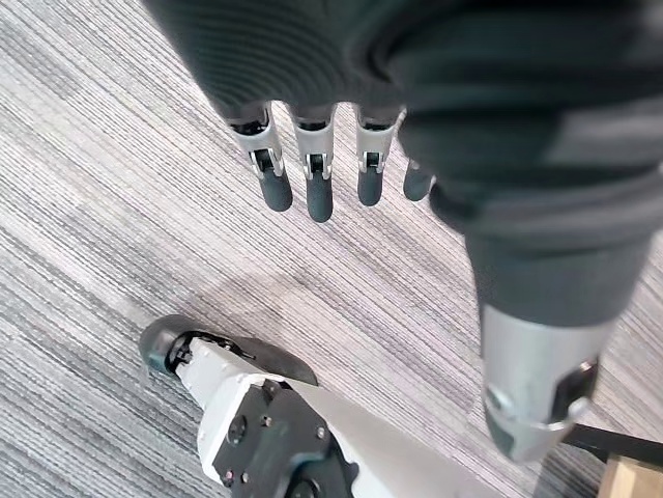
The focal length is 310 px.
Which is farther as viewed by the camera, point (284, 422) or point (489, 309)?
point (284, 422)

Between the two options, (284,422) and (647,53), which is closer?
(647,53)

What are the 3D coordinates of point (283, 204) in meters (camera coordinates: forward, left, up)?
(0.168, 0.031, 0.029)

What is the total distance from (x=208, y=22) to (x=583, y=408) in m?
0.108

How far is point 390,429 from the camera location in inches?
5.67

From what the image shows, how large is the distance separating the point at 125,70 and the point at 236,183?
7.27 inches

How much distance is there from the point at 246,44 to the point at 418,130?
1.59 inches

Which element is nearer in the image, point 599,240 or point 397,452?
point 599,240

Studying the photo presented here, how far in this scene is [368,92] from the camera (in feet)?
0.237

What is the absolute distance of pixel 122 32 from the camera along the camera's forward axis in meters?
0.382

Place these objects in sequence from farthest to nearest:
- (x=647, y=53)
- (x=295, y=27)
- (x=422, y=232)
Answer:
(x=422, y=232) > (x=295, y=27) > (x=647, y=53)

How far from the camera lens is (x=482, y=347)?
73 millimetres

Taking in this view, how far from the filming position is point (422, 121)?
0.175ft

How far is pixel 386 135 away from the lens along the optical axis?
0.124m

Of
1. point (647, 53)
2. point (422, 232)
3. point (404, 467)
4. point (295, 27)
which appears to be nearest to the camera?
point (647, 53)

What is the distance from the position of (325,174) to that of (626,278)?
0.393 ft

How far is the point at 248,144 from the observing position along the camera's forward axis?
0.425 ft

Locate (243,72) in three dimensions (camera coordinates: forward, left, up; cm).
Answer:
(7.3, 2.2, 4.3)

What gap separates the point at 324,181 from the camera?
151 mm

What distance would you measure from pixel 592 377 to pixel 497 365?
17mm

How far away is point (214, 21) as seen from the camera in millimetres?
59

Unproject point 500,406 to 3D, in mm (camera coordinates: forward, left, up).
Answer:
(70, -36, -33)
